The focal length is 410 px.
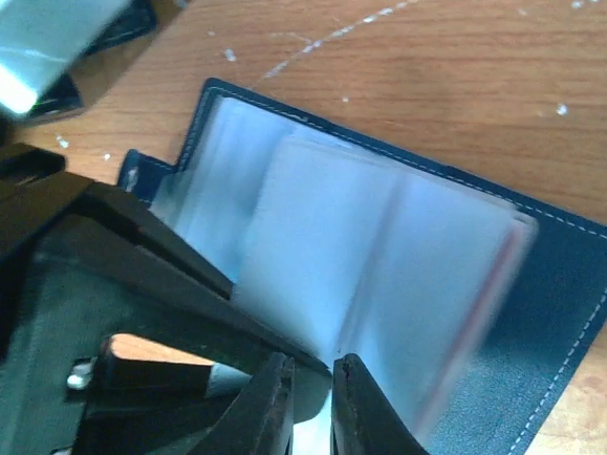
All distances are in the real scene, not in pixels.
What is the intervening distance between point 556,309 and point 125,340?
7.18 inches

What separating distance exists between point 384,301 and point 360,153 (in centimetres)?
5.2

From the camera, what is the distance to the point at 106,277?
71 mm

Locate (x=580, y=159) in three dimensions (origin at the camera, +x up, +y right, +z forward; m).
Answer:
(0.020, 0.081, 0.117)

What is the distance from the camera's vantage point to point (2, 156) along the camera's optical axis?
0.353 ft

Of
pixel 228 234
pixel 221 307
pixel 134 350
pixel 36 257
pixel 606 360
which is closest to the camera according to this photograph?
pixel 36 257

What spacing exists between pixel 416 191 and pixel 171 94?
116mm

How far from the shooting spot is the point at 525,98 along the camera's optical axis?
0.122 metres

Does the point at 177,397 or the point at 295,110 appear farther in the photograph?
the point at 295,110

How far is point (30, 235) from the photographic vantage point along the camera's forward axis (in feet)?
0.229

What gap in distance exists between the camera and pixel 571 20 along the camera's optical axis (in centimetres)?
11.6

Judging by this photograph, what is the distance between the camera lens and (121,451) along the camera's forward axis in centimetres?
9.3

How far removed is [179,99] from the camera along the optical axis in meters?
0.177

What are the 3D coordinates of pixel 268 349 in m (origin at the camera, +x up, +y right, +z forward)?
(-0.030, -0.008, 0.099)

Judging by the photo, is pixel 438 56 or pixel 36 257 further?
pixel 438 56

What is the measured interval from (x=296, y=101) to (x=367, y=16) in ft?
0.125

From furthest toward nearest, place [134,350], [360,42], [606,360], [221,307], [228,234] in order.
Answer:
[134,350] → [228,234] → [360,42] → [606,360] → [221,307]

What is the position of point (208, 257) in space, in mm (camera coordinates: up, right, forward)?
(-12, -39, 168)

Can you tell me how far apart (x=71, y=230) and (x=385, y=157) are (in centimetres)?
9.8

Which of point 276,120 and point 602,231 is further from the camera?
point 276,120

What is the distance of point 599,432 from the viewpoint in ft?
0.388

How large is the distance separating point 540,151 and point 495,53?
0.033 meters

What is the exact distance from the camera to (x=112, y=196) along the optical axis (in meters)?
0.105
